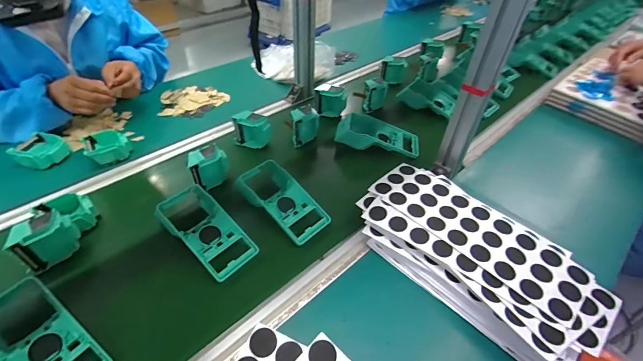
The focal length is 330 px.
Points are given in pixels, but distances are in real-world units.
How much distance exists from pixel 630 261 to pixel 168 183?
3.946 feet

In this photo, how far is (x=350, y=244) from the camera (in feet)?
1.853

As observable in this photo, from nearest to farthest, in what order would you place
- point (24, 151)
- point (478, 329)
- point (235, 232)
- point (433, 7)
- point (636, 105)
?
point (478, 329), point (235, 232), point (24, 151), point (636, 105), point (433, 7)

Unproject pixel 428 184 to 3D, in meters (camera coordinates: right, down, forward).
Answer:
(0.194, 0.007, 0.597)

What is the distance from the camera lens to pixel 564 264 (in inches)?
19.04

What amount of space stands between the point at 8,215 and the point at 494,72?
86.1cm

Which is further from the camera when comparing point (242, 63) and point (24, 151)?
point (242, 63)

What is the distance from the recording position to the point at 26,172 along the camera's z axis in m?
0.703

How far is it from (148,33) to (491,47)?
0.896 meters

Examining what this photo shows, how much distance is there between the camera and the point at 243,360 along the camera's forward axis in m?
0.406

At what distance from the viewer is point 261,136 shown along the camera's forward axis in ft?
2.465

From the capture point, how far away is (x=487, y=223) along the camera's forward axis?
53.0cm

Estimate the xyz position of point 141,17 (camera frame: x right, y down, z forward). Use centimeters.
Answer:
(-50.4, -45.6, 92.4)

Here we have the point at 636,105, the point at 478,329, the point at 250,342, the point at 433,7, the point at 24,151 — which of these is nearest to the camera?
the point at 250,342

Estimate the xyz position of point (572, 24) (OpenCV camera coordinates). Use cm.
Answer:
(108.3, -67.3, 142.4)

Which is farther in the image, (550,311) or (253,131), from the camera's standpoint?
(253,131)

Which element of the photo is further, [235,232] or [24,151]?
[24,151]

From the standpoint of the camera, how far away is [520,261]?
48.5cm

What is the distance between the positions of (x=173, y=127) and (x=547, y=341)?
82.6cm

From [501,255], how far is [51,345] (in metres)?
0.623

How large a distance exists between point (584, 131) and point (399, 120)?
1.787 ft

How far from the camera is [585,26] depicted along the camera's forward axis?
55.80 inches

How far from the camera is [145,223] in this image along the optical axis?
23.85 inches
